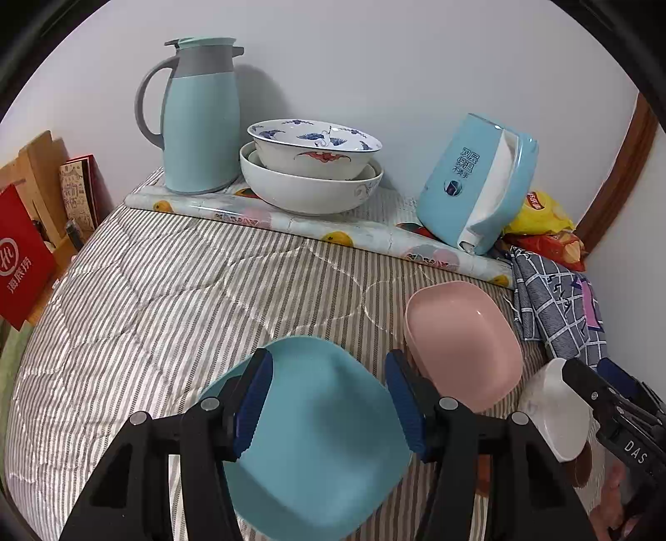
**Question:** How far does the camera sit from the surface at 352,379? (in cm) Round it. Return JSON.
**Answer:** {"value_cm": 19}

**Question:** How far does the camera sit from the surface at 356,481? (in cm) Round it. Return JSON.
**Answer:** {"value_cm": 15}

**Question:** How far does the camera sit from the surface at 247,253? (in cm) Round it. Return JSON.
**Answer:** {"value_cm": 28}

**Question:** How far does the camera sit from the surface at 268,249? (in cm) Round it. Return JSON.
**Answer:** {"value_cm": 29}

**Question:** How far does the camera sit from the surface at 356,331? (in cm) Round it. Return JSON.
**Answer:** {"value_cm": 24}

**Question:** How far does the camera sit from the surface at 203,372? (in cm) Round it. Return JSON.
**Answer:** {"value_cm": 19}

